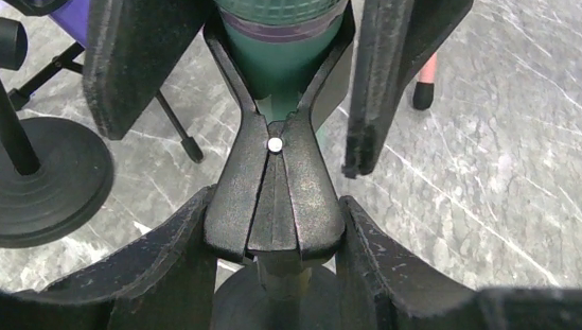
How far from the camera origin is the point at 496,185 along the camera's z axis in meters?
0.411

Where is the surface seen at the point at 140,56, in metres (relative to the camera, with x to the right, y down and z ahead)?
(-0.030, -0.022, 0.092)

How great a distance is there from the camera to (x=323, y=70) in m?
0.130

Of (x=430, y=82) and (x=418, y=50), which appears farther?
(x=430, y=82)

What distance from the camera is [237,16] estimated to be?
104mm

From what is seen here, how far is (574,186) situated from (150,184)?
0.381 metres

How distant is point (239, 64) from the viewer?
132mm

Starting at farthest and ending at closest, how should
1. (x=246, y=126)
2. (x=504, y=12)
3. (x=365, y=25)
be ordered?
(x=504, y=12)
(x=246, y=126)
(x=365, y=25)

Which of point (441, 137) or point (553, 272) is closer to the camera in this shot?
point (553, 272)

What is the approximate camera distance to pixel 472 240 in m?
0.374

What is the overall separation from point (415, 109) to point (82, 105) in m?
0.317

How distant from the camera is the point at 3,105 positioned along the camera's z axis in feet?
0.962

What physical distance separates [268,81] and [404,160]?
1.001 feet

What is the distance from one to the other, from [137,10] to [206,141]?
1.058 feet

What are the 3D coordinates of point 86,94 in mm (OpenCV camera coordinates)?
(-37, -13, 82)

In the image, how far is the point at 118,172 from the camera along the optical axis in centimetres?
37.8

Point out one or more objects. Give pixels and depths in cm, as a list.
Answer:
- stand clip [276, 169]: 12.2 cm

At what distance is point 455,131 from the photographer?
446 mm
